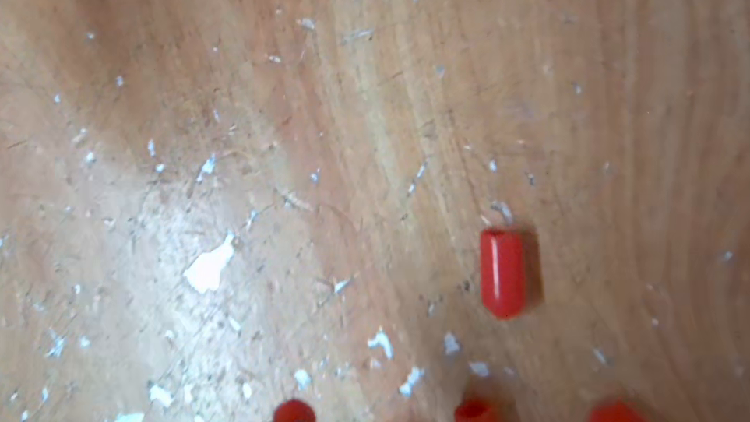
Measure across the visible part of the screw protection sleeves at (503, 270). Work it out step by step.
True size: about 1.9 cm
Edge pixels: (503, 229), (505, 319)
Size in the image = sqrt((505 - 503)^2 + (319 - 229)^2) = 90 px
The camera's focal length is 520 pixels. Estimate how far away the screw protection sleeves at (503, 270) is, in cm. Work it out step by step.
Distance = focal length * true size / size in the image = 520 * 1.9 / 90 = 11.0 cm
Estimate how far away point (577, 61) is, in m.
0.120
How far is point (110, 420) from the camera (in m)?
0.156
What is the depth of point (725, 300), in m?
0.112
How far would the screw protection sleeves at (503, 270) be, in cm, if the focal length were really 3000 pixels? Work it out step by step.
Distance = focal length * true size / size in the image = 3000 * 1.9 / 90 = 63.3 cm
